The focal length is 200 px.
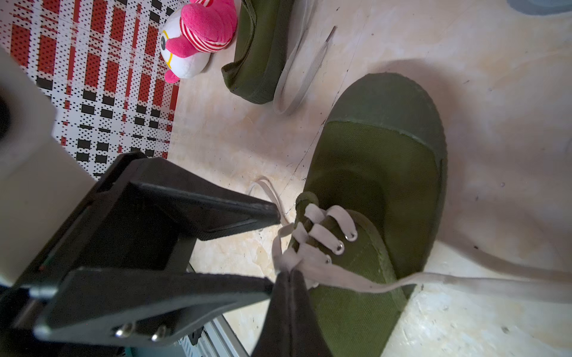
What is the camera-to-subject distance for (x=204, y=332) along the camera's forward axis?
1.153 ft

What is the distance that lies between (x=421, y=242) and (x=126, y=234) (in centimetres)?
17.0

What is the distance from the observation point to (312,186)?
0.578 feet

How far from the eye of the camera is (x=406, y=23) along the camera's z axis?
172 millimetres

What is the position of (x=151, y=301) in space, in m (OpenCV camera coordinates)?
(-0.056, 0.048, 0.082)

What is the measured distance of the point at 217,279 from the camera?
0.304ft

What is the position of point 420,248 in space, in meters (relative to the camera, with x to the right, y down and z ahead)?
(0.085, 0.043, 0.128)

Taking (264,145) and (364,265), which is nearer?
(364,265)

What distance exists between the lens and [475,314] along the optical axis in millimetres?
131

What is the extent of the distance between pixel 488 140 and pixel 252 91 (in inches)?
8.90

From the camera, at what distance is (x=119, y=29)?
488 millimetres

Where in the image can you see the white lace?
(340, 276)

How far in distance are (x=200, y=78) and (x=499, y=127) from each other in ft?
1.646

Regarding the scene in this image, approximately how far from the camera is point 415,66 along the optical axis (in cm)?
16.5

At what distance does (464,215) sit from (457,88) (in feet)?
0.281

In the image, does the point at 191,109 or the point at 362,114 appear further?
the point at 191,109

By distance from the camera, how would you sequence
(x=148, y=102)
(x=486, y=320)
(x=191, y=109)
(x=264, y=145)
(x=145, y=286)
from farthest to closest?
1. (x=148, y=102)
2. (x=191, y=109)
3. (x=264, y=145)
4. (x=486, y=320)
5. (x=145, y=286)

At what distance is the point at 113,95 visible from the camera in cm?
50.8
